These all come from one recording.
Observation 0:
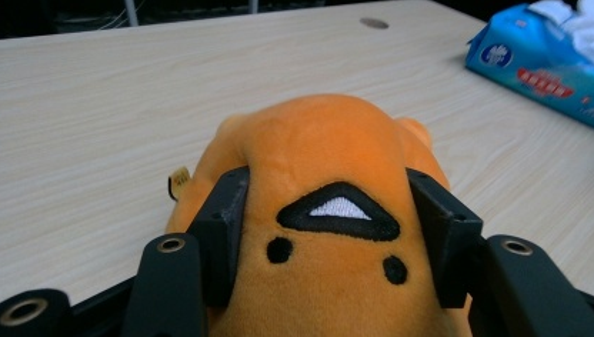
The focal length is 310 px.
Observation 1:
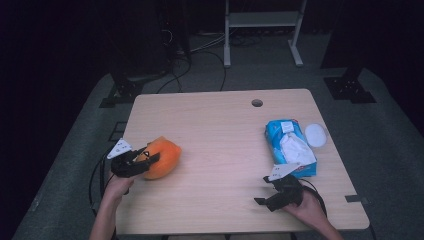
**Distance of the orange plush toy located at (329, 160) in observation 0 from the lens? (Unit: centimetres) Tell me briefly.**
It's 8.3 centimeters away.

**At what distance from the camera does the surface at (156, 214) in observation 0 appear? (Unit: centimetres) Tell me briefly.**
It's about 19.2 centimeters away.

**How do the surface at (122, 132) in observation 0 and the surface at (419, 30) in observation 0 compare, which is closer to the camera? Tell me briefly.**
It's the surface at (122, 132) in observation 0.

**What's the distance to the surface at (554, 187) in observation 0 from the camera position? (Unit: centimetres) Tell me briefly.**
It's 26.6 centimeters away.

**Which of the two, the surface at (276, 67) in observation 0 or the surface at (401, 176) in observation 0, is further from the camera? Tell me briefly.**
Probably the surface at (276, 67) in observation 0.

